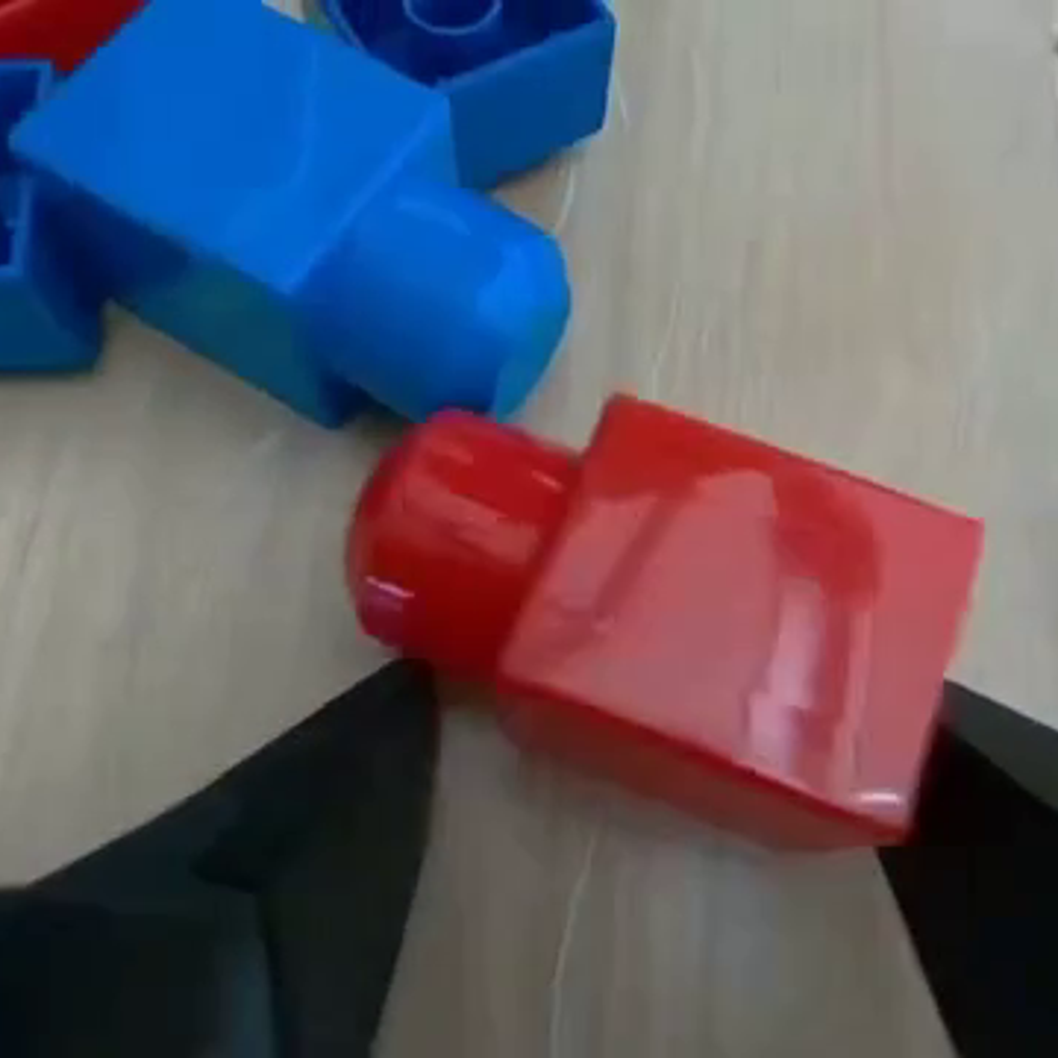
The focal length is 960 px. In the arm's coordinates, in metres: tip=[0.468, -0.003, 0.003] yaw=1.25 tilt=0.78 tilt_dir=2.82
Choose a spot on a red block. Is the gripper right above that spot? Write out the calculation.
Red block: at (697, 592)
Where the gripper would land: (639, 694)
Gap right in the picture ≈ 0.003 m
Gap up in the picture ≈ 0.001 m
Picture right, in the arm's axes = (cos(yaw), sin(yaw)) = (cos(1.25), sin(1.25)) = (0.315, 0.949)
Picture up, in the arm's axes = (-sin(yaw), cos(yaw)) = (-0.949, 0.315)
Move = gap right * picture right + gap up * picture up = 0.003 * (0.315, 0.949) + 0.001 * (-0.949, 0.315) = (0.000, 0.003) m
New position = tip + move = (0.468, -0.003) + (0.000, 0.003) = (0.468, 0.000) m
Distance to move = sqrt(0.000^2 + 0.003^2) = 0.003 m
Lined up (within 0.02 m)? 0.003 < 0.02, so yes
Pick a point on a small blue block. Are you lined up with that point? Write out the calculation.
Small blue block: at (515, 57)
Where the gripper would land: (639, 694)
Gap right in the picture ≈ -0.014 m
Gap up in the picture ≈ 0.074 m
Picture right, in the arm's axes = (cos(yaw), sin(yaw)) = (cos(1.25), sin(1.25)) = (0.315, 0.949)
Picture up, in the arm's axes = (-sin(yaw), cos(yaw)) = (-0.949, 0.315)
Move = gap right * picture right + gap up * picture up = -0.014 * (0.315, 0.949) + 0.074 * (-0.949, 0.315) = (-0.075, 0.010) m
New position = tip + move = (0.468, -0.003) + (-0.075, 0.010) = (0.393, 0.007) m
Distance to move = sqrt((-0.075)^2 + 0.010^2) = 0.076 m
Lined up (within 0.02 m)? 0.076 >= 0.02, so no
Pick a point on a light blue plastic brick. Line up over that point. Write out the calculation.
Light blue plastic brick: at (239, 151)
Where the gripper would land: (639, 694)
Gap right in the picture ≈ -0.043 m
Gap up in the picture ≈ 0.051 m
Picture right, in the arm's axes = (cos(yaw), sin(yaw)) = (cos(1.25), sin(1.25)) = (0.315, 0.949)
Picture up, in the arm's axes = (-sin(yaw), cos(yaw)) = (-0.949, 0.315)
Move = gap right * picture right + gap up * picture up = -0.043 * (0.315, 0.949) + 0.051 * (-0.949, 0.315) = (-0.062, -0.025) m
New position = tip + move = (0.468, -0.003) + (-0.062, -0.025) = (0.406, -0.028) m
Distance to move = sqrt((-0.062)^2 + (-0.025)^2) = 0.067 m
Lined up already (within 0.02 m)? 0.067 >= 0.02, so no
